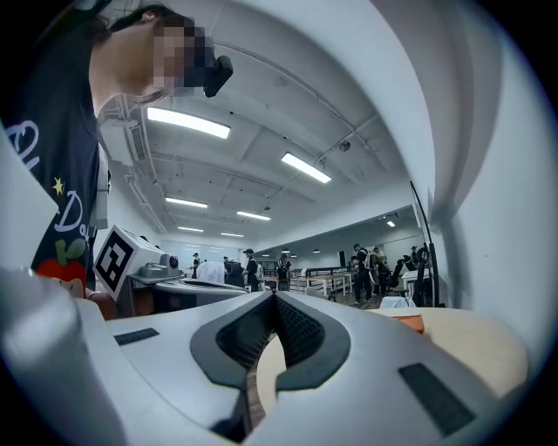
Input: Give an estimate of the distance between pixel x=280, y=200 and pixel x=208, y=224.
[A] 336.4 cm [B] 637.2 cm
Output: [A]
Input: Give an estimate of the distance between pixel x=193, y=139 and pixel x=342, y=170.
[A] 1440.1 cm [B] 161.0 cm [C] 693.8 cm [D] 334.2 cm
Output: [D]
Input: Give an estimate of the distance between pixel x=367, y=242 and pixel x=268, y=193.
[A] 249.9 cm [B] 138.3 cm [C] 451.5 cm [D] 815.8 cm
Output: [C]
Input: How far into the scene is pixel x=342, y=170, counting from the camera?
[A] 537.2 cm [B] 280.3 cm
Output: [B]
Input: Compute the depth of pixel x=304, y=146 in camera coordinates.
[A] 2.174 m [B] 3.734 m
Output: [A]
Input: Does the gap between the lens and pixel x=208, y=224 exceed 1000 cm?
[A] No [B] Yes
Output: [A]
